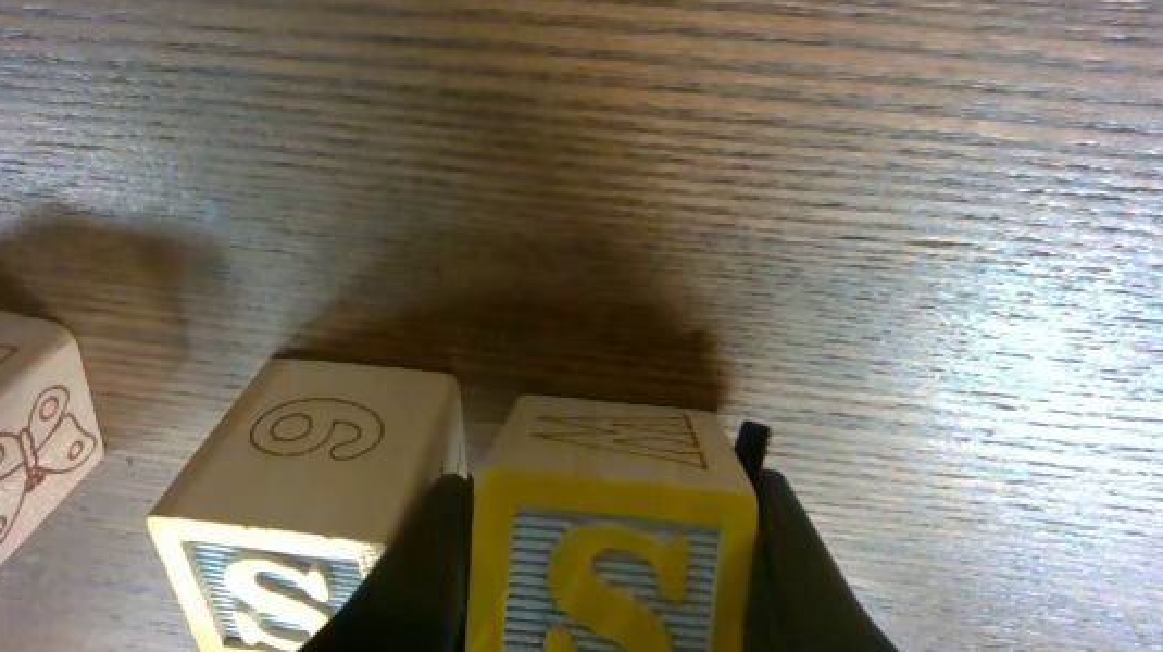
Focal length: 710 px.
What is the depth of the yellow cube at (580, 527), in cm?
7.6
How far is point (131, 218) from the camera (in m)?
0.10
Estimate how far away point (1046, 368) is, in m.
0.09
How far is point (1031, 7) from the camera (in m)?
0.07
